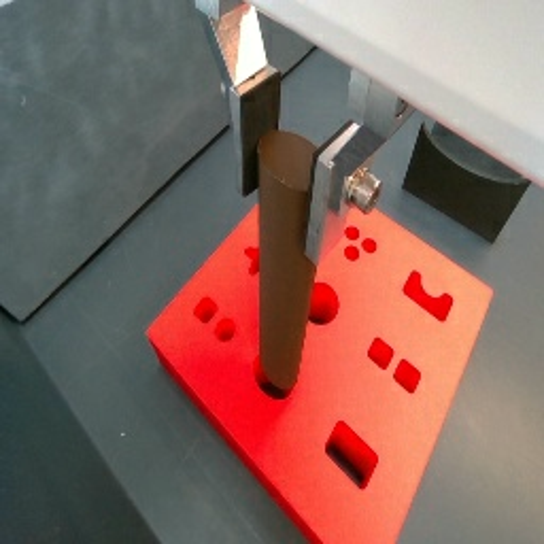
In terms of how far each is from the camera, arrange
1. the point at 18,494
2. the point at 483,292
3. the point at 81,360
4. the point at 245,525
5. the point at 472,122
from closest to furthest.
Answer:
the point at 472,122
the point at 18,494
the point at 245,525
the point at 483,292
the point at 81,360

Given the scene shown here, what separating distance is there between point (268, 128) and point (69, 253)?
1.054 feet

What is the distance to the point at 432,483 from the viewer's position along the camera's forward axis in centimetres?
28.1

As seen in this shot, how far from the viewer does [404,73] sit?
6.5 centimetres

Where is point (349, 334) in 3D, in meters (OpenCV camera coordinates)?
(0.073, 0.039, 0.290)

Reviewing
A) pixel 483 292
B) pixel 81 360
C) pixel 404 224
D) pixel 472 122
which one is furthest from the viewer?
pixel 404 224

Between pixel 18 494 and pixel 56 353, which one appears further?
pixel 56 353

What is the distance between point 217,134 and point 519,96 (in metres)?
0.474

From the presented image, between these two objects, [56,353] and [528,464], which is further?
[56,353]

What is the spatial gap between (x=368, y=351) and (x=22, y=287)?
36.0 cm

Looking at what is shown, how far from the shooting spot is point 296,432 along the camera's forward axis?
0.836ft

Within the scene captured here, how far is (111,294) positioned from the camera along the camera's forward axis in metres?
0.374

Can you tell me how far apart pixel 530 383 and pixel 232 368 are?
0.937ft

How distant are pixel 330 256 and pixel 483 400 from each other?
0.578ft

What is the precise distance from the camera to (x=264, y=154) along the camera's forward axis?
0.142 m

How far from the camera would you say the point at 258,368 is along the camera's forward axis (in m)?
0.295

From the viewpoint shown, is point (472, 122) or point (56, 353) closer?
point (472, 122)

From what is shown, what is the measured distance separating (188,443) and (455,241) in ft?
1.138

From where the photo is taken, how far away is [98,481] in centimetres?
26.6

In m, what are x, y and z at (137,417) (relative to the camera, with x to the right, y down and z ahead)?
(-0.121, 0.101, 0.311)

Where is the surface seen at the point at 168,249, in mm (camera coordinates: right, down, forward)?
(-116, -22, 401)

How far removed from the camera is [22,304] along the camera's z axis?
35.2cm

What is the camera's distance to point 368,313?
29.9cm
